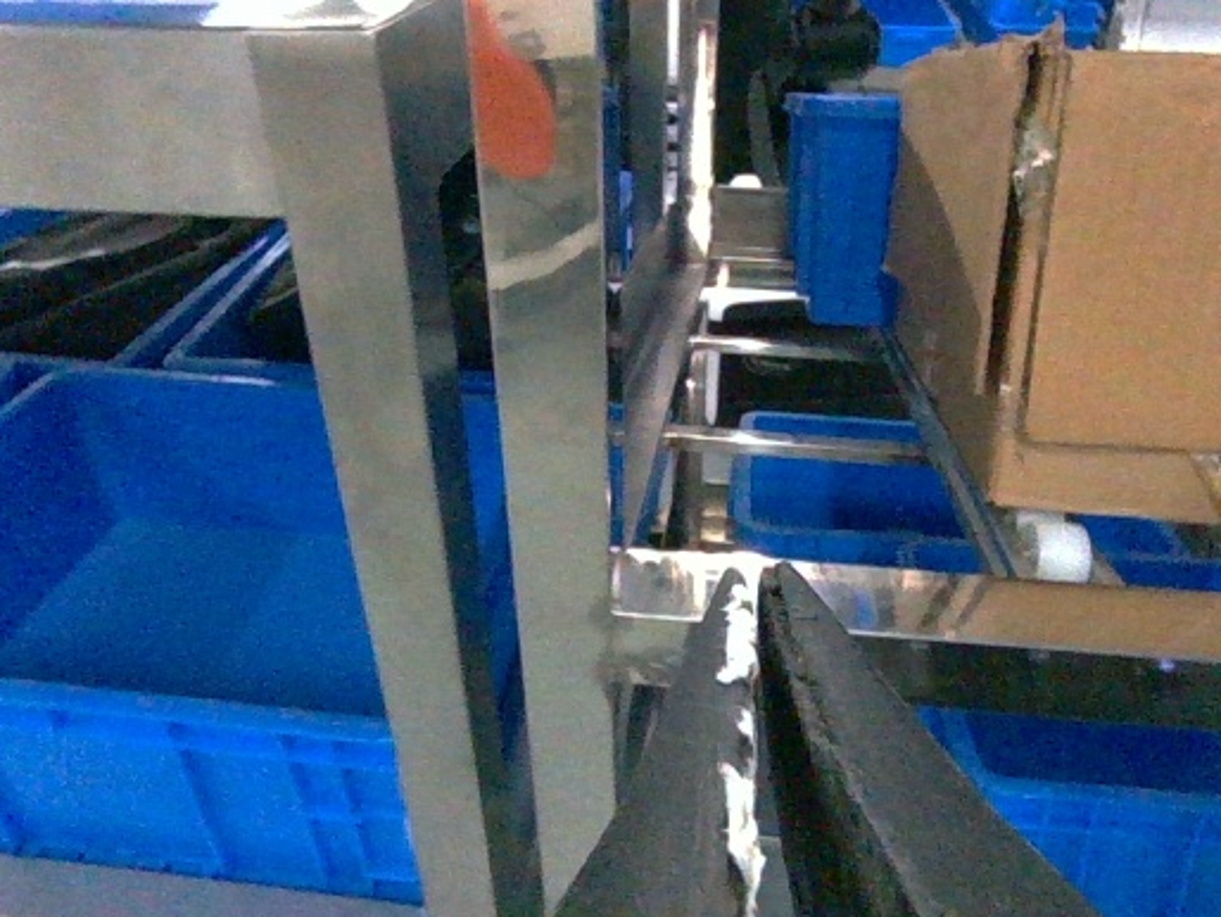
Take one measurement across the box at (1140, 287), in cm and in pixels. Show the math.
Real size ≈ 18.9 cm
Endpoints: (1140, 55), (1140, 514)
Apparent size = 514 - 55 = 459 px
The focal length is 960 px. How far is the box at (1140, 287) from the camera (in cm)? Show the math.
Distance from the camera = focal length · real size / apparent size = 960 · 18.9 / 459 = 39.5 cm
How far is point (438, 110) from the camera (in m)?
0.32
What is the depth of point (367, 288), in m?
0.31
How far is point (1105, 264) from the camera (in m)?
0.37
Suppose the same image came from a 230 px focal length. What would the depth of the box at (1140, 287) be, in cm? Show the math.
Distance from the camera = focal length · real size / apparent size = 230 · 18.9 / 459 = 9.5 cm
